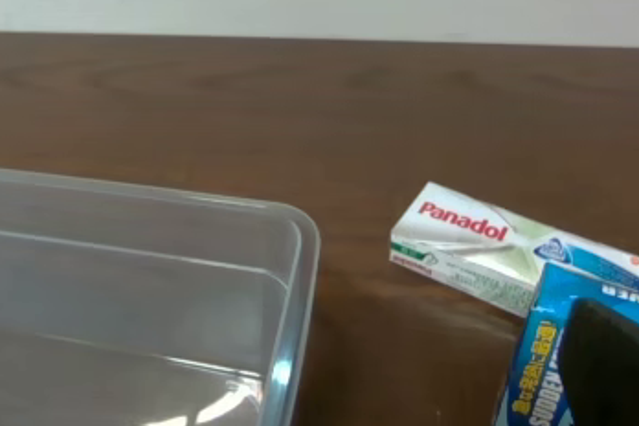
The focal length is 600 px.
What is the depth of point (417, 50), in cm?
59.5
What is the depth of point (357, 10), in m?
0.583
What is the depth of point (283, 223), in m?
0.240
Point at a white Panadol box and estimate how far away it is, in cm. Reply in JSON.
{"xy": [472, 245], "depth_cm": 31.5}
